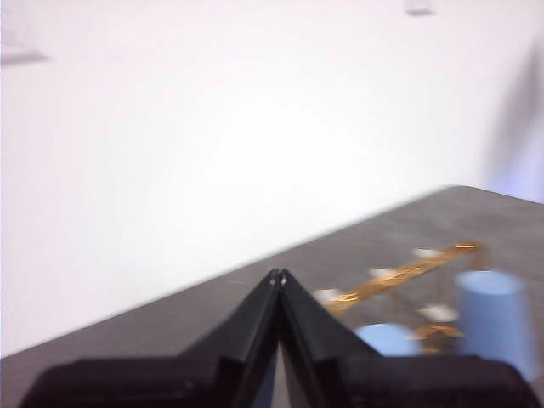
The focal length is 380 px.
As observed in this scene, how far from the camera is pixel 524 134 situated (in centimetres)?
128.9

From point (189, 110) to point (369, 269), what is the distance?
1.515 ft

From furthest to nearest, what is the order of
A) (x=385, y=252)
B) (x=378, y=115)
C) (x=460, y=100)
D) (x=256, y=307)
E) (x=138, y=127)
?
1. (x=460, y=100)
2. (x=378, y=115)
3. (x=385, y=252)
4. (x=138, y=127)
5. (x=256, y=307)

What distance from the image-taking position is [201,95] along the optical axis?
2.350ft

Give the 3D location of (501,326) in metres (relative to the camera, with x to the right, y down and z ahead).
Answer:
(0.246, 0.135, 0.426)

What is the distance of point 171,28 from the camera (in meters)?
0.656

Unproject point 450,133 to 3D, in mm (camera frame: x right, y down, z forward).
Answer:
(492, -202, 1105)

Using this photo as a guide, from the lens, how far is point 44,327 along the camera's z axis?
2.255 ft

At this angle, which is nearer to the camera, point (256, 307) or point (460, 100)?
point (256, 307)

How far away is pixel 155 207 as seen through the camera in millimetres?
734

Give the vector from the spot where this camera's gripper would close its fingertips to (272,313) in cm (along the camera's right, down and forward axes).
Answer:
(-0.2, 0.3, -2.5)

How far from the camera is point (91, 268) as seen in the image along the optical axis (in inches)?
27.66

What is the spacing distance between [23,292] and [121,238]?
0.177m

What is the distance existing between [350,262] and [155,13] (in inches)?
22.90

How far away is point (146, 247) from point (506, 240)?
2.389 feet

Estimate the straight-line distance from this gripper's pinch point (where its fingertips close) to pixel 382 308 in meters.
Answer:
0.567

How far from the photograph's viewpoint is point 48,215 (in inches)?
25.38

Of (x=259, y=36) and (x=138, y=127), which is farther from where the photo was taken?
(x=259, y=36)

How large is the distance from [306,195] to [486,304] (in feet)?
1.744

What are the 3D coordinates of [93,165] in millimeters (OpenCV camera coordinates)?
(-314, -67, 657)

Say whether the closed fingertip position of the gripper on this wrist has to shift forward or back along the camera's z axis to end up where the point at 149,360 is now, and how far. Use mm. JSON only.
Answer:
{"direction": "back", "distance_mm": 75}

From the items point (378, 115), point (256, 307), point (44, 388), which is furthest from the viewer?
point (378, 115)

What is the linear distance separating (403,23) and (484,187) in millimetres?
641

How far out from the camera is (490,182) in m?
1.266

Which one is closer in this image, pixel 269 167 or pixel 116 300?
pixel 116 300

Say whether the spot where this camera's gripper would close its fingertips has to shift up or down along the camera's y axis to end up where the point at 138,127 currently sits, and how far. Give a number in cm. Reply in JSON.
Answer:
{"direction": "up", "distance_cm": 16.3}

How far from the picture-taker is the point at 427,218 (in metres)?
0.945
